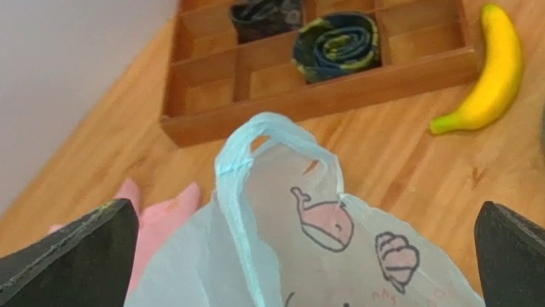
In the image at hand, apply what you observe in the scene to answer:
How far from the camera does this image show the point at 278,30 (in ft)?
2.281

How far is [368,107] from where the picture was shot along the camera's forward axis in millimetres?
651

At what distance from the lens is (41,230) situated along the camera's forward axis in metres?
0.740

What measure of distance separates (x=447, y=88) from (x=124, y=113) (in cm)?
40.8

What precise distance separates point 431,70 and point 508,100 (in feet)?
0.267

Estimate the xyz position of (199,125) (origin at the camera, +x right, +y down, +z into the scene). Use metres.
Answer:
(-0.080, -0.032, 0.690)

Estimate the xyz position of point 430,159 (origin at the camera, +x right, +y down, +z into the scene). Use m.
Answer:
(0.155, 0.005, 0.590)

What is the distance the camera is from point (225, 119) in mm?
678

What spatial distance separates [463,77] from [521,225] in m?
0.516

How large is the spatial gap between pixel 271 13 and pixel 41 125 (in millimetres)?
327

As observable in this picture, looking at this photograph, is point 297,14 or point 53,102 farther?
point 53,102

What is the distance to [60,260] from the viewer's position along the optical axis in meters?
0.108

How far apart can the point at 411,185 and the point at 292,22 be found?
0.236m

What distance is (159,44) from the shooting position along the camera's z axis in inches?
33.31

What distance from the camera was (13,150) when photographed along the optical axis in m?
0.770

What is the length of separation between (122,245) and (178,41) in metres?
0.657

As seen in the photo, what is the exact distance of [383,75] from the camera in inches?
24.05

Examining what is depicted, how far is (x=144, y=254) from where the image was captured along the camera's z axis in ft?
2.064

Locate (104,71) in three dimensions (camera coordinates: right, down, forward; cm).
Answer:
(-22.2, -10.9, 82.7)
